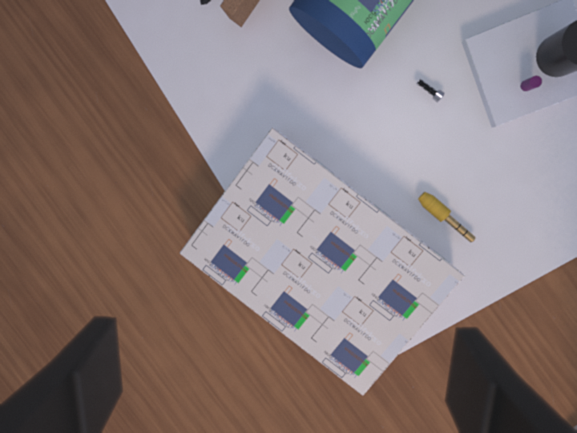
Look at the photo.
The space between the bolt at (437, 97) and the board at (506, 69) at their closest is 1.0 in.
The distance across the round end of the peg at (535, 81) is 0.3 in.
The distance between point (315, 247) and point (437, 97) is 6.0 in.
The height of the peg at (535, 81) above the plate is 0.7 in.
